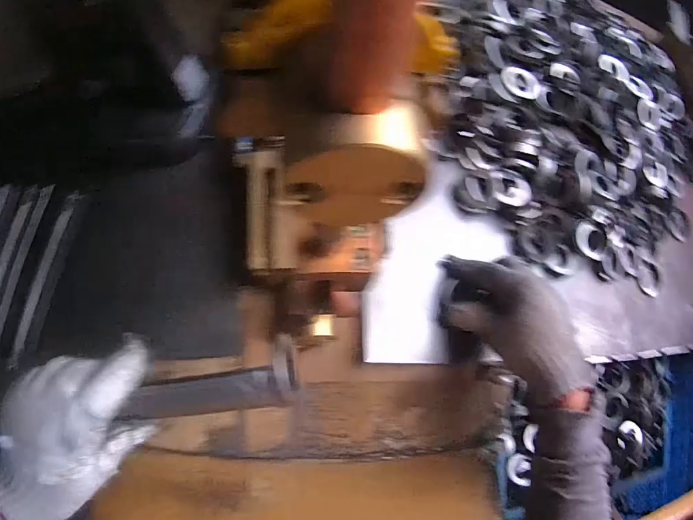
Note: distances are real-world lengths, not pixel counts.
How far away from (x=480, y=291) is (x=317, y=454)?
24.0cm

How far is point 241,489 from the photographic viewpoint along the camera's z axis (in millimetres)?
342

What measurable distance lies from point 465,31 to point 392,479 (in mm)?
615

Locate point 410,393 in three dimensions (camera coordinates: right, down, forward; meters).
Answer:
(0.070, 0.142, 0.430)

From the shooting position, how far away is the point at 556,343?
1.144 feet

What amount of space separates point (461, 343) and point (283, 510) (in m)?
0.257

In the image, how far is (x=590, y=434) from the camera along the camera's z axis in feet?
1.054

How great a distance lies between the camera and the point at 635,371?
61.9cm

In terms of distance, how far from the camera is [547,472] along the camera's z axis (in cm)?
32.8

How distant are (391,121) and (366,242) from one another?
12.3cm

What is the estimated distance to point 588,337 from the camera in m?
0.507

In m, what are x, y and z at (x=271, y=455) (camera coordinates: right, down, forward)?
(-0.074, 0.207, 0.404)

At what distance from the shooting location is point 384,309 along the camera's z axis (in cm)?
43.8

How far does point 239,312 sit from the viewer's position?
41.9 cm

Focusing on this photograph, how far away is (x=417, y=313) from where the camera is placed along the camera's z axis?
44.5 cm

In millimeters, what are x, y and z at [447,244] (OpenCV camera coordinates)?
(120, -18, 486)
